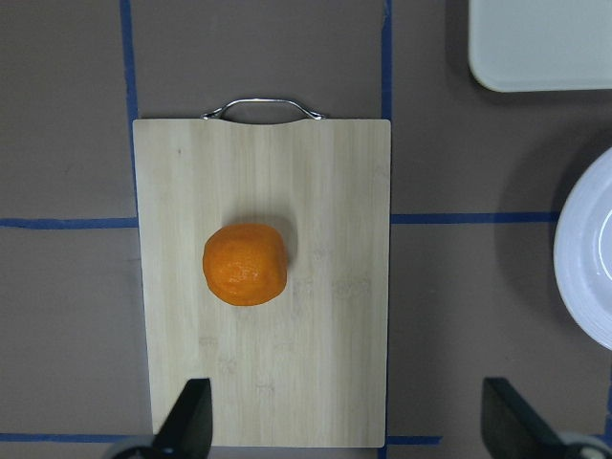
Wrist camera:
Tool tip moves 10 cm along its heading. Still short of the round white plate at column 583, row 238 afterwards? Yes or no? yes
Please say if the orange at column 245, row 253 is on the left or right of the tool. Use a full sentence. With the gripper as reference, the orange at column 245, row 253 sits to the left.
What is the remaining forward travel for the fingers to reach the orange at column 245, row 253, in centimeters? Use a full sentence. Along the gripper's pointing direction, the orange at column 245, row 253 lies ahead of the fingertips by 18.2 cm.
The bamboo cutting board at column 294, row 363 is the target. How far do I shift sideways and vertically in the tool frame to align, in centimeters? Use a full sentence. To center the bamboo cutting board at column 294, row 363 on the tool axis, the gripper moves 2.6 cm left and 9.5 cm down.
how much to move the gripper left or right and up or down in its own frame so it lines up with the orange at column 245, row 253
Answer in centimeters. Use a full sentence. To line the gripper up with the orange at column 245, row 253 in its own frame, it should move 6.1 cm left and 2.1 cm up.
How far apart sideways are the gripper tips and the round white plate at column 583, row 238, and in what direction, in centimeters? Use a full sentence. The left/right gap between the gripper fingers and the round white plate at column 583, row 238 measures 21.7 cm right.
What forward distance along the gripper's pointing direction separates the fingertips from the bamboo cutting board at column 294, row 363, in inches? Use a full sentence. Ignoring sideways offset, the bamboo cutting board at column 294, row 363 is ahead of the fingertips along the approach axis by 9.8 in.
